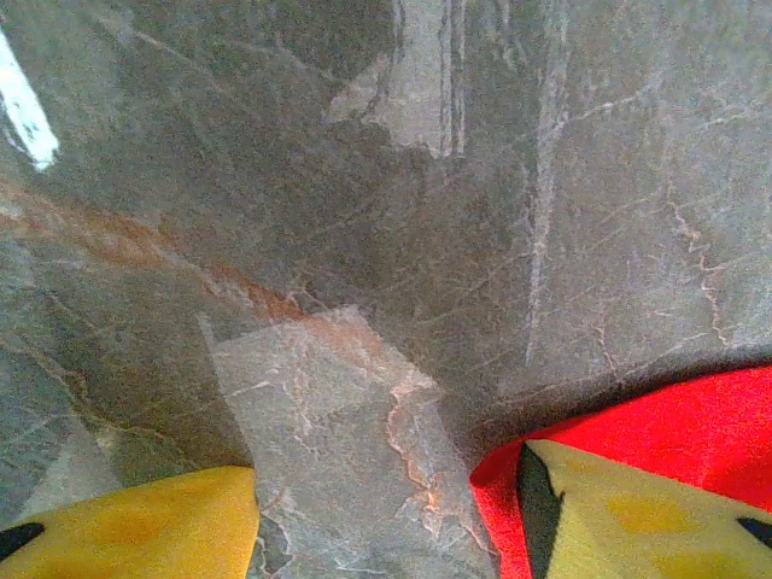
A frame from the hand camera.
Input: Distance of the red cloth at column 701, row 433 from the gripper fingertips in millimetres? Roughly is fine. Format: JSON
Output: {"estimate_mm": 70}
